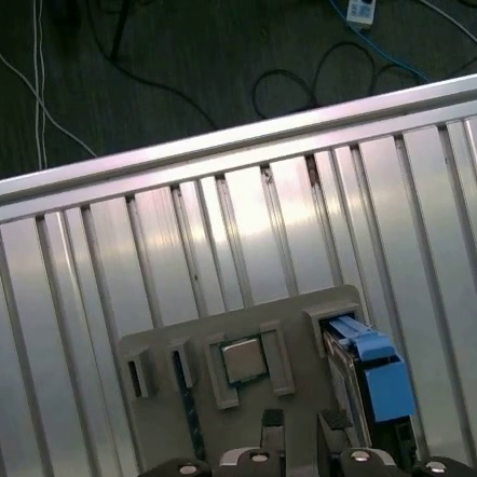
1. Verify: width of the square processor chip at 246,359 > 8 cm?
no
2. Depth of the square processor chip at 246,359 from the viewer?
351 mm
